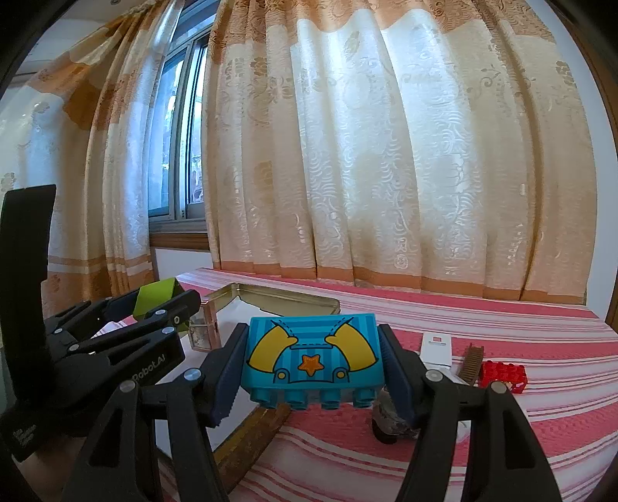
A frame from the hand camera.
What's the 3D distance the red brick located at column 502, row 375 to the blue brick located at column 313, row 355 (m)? About 0.246 m, straight-line.
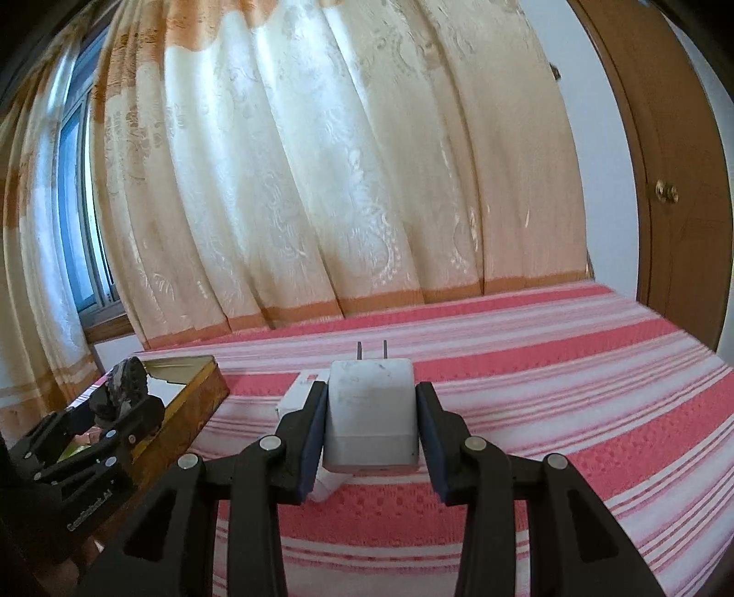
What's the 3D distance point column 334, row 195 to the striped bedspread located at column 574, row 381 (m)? About 0.435 m, straight-line.
